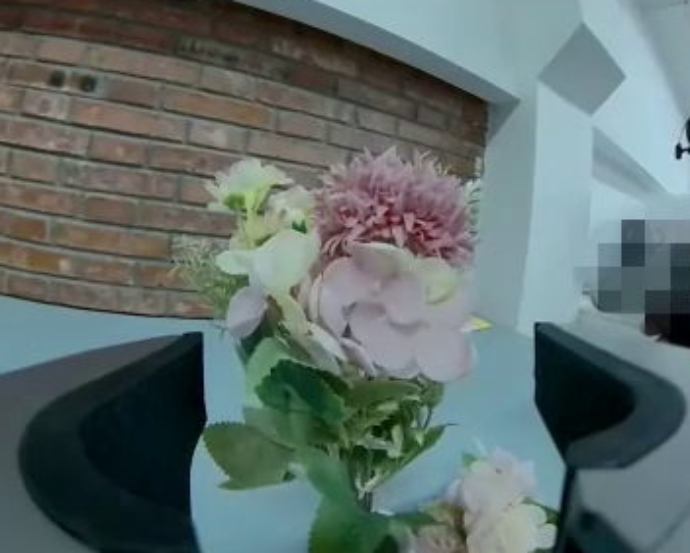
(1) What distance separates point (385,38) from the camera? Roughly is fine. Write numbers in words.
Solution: Nineteen inches
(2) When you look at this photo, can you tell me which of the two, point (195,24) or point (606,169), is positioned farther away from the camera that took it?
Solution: Point (606,169)
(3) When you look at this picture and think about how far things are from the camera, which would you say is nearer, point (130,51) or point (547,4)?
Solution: Point (130,51)
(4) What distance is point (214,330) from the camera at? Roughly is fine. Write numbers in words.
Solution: Twenty-three inches
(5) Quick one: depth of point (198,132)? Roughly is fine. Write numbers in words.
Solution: Twenty inches
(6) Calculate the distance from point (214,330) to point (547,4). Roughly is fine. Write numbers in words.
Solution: Forty-eight inches
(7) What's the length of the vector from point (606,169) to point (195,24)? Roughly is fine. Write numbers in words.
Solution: Seventy-nine inches
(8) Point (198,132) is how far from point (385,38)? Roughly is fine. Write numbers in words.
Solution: Seventeen inches
